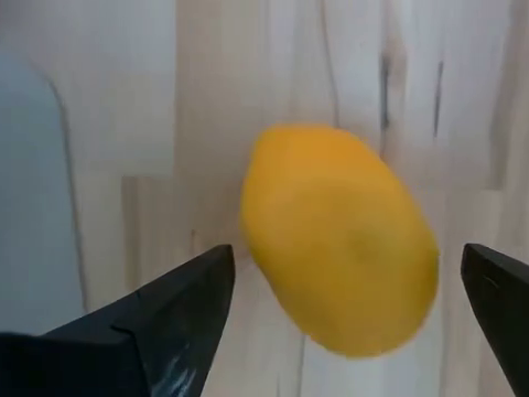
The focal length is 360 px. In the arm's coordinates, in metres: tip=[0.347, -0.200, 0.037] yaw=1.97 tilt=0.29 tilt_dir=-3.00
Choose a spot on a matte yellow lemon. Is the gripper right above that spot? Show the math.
Matte yellow lemon: pixel (338, 235)
Where the gripper would land: (348, 263)
Error right in the picture ≈ -0.004 m
Error up in the picture ≈ 0.010 m
Picture right, in the arm's axes = (cos(yaw), sin(yaw)) = (cos(1.97), sin(1.97)) = (-0.389, 0.921)
Picture up, in the arm's axes = (-sin(yaw), cos(yaw)) = (-0.921, -0.389)
Move = error right × picture right + error up × picture up = -0.004 × (-0.389, 0.921) + 0.010 × (-0.921, -0.389) = (-0.008, -0.008) m
Goal = tip + move = (0.347, -0.200) + (-0.008, -0.008) = (0.339, -0.208) m
Length of the move = √((-0.008)² + (-0.008)²) = 0.011 m
Lined up (within 0.02 m)? 0.011 < 0.02, so yes
